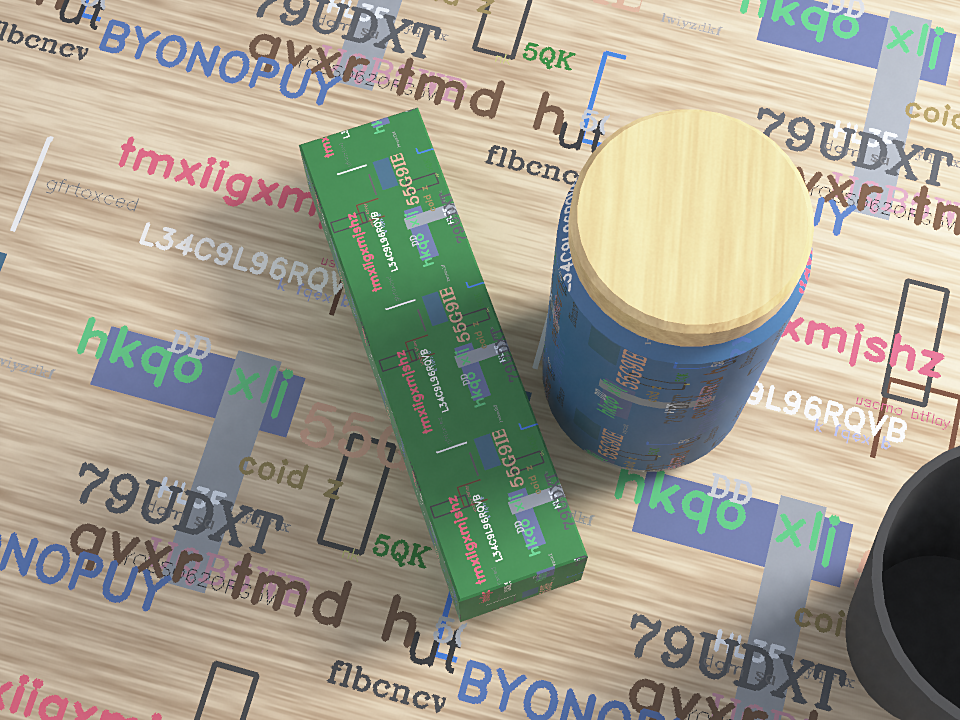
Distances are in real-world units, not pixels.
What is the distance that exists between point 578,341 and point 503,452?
0.229 feet

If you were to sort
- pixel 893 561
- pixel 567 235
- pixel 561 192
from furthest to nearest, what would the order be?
pixel 561 192 > pixel 893 561 > pixel 567 235

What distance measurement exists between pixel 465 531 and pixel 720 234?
0.475 ft

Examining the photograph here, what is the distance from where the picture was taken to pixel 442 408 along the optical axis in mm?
563

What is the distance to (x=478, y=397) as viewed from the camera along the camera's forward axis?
564 mm

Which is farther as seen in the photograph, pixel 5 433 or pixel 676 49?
pixel 676 49

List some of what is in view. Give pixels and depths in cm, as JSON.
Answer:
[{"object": "jar", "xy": [672, 286], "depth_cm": 46.1}]

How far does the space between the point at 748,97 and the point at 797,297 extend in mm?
188

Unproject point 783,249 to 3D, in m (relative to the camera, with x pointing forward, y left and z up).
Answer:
(0.465, -0.086, 0.031)

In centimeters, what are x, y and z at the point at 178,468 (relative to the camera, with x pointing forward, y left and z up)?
(60.0, 11.0, -4.0)

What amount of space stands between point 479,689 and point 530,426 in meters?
0.095

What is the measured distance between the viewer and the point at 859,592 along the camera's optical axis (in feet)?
1.732

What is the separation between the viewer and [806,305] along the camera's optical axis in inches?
24.38

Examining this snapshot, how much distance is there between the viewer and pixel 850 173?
2.088 ft

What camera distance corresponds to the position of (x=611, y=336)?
477 mm

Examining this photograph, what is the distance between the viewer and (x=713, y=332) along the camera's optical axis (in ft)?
1.505

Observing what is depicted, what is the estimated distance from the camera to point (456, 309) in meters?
0.574
